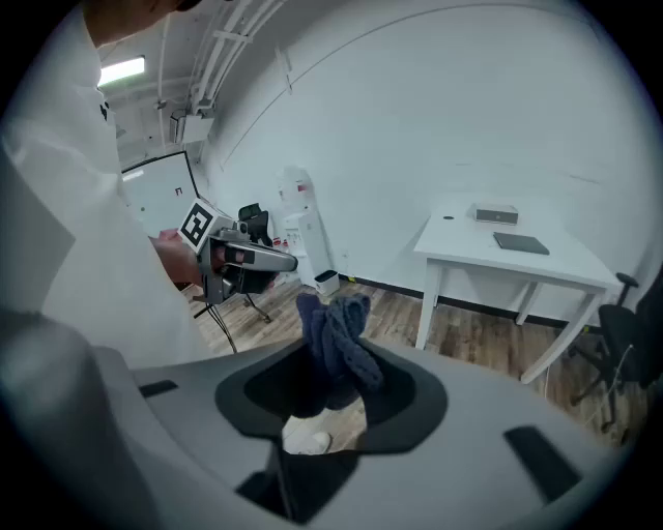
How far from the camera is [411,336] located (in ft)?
2.88

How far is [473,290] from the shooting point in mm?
815

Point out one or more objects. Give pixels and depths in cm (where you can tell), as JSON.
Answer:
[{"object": "small grey box", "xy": [495, 215]}, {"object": "dark blue cloth", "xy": [335, 336], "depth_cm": 8.8}, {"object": "notebook", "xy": [522, 243]}]

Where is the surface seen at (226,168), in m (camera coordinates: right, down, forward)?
(-1.763, -1.597, 2.081)

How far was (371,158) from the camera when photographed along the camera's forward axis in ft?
2.96

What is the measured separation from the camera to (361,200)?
109.5cm

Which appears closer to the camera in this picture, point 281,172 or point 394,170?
point 394,170

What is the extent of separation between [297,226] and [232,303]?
1213mm

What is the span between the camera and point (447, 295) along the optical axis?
95.8 cm

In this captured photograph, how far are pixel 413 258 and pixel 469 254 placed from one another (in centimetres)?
65.6

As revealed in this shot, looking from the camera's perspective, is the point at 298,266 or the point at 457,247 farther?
the point at 298,266

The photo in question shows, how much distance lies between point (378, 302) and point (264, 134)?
2.00m

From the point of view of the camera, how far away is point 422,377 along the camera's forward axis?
54 millimetres

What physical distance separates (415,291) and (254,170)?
2196mm

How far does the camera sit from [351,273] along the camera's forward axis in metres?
1.49

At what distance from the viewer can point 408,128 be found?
676mm

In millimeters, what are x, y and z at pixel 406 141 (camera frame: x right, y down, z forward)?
(431, -713, 723)

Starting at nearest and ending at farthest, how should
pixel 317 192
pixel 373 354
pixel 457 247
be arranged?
1. pixel 373 354
2. pixel 457 247
3. pixel 317 192
